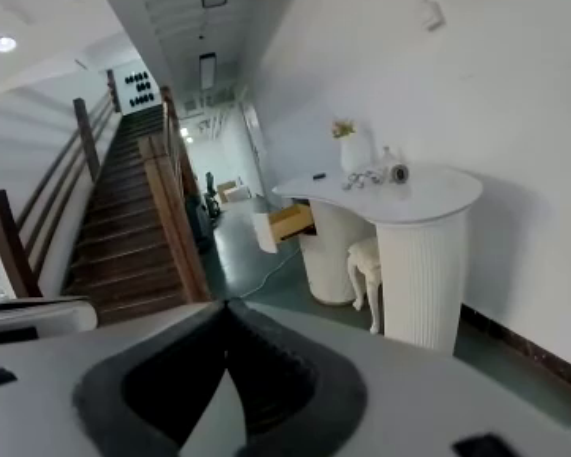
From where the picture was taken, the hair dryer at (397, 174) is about 0.87 meters away.
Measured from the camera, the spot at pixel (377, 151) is 1.36 meters away.
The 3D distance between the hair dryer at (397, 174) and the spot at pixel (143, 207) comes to 2.51 meters.
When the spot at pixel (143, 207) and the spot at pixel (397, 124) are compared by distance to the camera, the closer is the spot at pixel (397, 124).
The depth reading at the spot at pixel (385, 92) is 1.10 meters.
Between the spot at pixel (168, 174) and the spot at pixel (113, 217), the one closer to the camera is the spot at pixel (168, 174).
